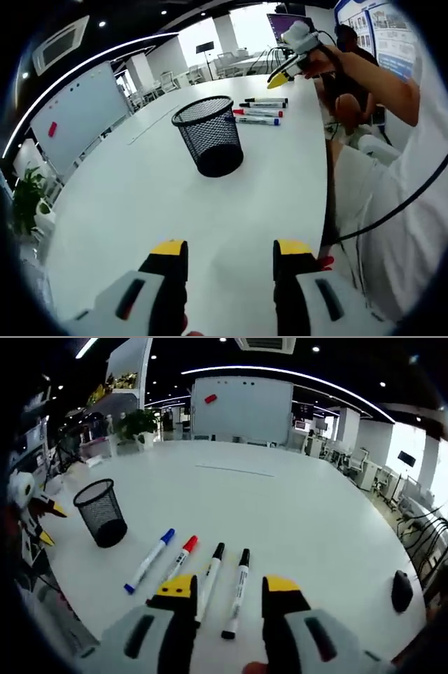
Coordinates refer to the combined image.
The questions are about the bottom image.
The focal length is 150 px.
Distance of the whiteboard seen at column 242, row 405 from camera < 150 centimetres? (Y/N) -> Y
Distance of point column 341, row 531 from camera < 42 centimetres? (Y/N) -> Y
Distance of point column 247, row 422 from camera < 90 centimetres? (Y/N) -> N
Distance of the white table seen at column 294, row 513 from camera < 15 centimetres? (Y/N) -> N
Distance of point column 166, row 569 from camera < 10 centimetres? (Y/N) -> N
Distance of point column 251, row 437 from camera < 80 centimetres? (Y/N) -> N
